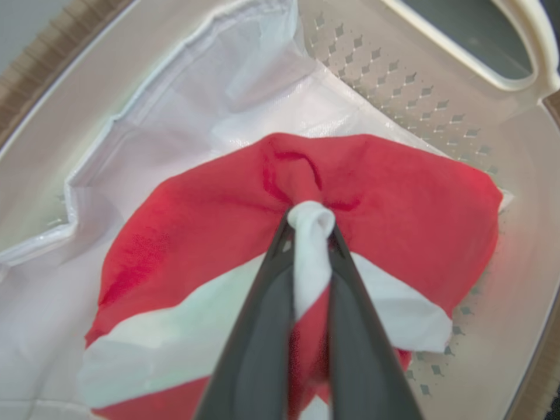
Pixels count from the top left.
Q1. Given 4 cm, is pixel (549, 391) nearer the camera than that?
A1. nope

Q2. Tell me: pixel (71, 241) or pixel (0, 230), which is nearer the camera?
A2. That would be pixel (0, 230).

Q3. What's the depth of pixel (452, 385) in this frame? A rough figure will do.
A3. Around 14 cm.

Q4. what is distance of pixel (443, 59) to the camera
A rough figure will do.
A4. It's about 14 cm away.

Q5. I need to know if pixel (37, 100) is closer than 6 cm to the camera.
A5. nope

